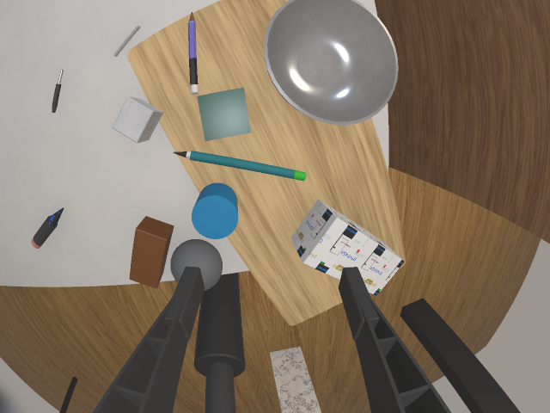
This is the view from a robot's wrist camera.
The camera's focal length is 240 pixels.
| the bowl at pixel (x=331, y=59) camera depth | 216 mm |
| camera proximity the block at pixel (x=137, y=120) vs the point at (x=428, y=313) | the block at pixel (x=137, y=120) |
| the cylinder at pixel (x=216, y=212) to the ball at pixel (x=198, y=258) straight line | 52 mm |
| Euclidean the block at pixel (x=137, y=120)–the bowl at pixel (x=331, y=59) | 203 mm |
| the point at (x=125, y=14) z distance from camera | 162 mm |
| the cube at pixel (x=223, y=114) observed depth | 188 mm |
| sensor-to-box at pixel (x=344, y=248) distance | 235 mm |
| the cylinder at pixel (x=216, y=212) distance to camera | 213 mm |
